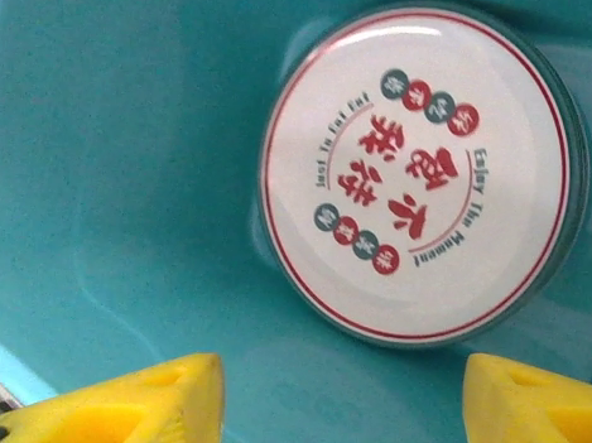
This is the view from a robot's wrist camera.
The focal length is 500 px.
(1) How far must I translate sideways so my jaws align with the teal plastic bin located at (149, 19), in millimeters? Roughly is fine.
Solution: 103 mm left
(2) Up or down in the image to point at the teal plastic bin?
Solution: Up
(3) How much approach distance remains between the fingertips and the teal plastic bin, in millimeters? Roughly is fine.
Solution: ~204 mm
